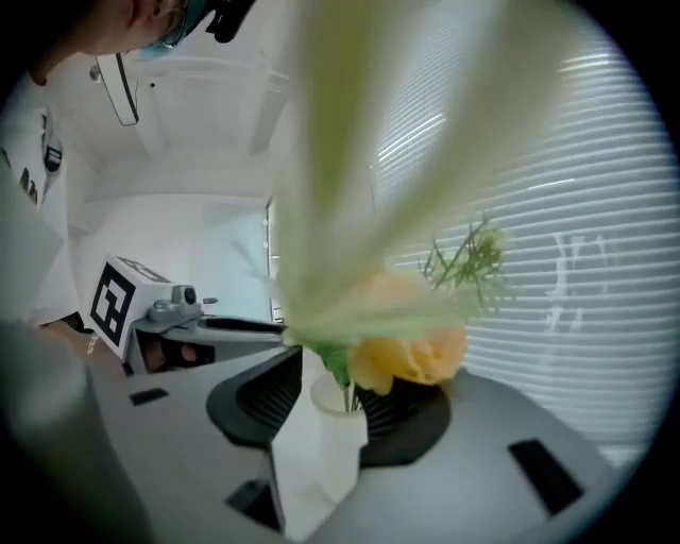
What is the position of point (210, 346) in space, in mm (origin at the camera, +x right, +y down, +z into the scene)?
(-91, 55, 90)

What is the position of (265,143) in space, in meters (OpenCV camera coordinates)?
(-1.075, -1.829, 1.864)

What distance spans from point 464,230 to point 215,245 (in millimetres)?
2474

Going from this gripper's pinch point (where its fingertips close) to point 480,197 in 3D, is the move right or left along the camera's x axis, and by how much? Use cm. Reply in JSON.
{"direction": "right", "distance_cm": 32.6}

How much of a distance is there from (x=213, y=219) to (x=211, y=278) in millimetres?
807

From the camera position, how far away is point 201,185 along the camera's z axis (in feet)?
5.309

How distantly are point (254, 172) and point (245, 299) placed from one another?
73.36 inches

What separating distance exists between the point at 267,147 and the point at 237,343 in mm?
2787

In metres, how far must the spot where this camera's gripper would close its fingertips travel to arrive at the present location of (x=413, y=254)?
0.402

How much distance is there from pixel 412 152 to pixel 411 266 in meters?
0.344

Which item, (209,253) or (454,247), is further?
(209,253)

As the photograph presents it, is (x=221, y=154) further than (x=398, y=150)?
Yes

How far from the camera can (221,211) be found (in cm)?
186.7

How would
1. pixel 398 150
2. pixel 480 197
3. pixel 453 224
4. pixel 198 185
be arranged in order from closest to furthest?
pixel 480 197, pixel 453 224, pixel 398 150, pixel 198 185

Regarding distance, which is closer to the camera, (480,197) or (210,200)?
(480,197)

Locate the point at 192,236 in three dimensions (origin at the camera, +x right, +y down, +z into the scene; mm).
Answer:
(-1909, -431, 1648)

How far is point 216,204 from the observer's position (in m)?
1.818

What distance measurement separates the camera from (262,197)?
2.139 m

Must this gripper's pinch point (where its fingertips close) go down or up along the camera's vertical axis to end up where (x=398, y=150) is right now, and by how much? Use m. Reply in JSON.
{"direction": "up", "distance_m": 0.437}

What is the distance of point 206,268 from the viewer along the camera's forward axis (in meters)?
1.755

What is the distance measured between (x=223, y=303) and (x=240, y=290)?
0.947ft

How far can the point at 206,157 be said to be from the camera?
1598 millimetres

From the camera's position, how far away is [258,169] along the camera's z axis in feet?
6.775

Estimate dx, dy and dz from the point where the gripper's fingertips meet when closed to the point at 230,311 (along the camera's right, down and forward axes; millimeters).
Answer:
(-1476, 527, 1801)

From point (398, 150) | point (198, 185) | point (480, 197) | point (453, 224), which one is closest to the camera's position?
point (480, 197)

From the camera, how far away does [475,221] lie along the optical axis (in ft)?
0.957

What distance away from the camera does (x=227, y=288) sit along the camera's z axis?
190.8 centimetres
